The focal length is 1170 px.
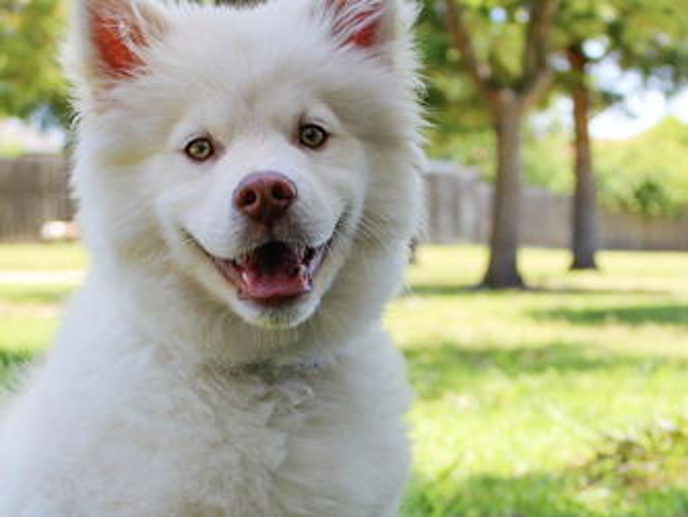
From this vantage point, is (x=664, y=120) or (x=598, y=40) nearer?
(x=598, y=40)

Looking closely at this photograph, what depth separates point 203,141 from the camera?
2321mm

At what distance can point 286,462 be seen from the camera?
2.29 m

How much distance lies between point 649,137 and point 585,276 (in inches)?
767

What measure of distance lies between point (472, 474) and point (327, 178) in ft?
7.74

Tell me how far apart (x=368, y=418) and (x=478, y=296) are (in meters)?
11.6

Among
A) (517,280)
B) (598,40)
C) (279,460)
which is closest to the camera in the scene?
(279,460)

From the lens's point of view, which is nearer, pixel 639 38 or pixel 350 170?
pixel 350 170

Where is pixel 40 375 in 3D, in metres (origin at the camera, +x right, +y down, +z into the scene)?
(-0.66, 0.26, 2.62)

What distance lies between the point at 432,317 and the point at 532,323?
1000 mm

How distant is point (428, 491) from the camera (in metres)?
4.09

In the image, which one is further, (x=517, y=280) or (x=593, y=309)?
(x=517, y=280)

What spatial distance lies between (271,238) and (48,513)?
657 mm

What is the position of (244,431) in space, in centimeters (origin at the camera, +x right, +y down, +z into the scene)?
(-19, 33, 228)

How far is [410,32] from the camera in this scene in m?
2.66

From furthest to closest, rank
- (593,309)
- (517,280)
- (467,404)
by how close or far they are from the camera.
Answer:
(517,280) → (593,309) → (467,404)

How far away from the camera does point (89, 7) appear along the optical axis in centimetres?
245

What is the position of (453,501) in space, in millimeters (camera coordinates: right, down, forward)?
(377, 835, 4006)

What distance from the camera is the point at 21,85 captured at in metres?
17.9

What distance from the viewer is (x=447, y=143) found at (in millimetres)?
19798

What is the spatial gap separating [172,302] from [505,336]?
23.3 feet

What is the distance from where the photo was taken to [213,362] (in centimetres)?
238

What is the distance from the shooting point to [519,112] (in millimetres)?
15474
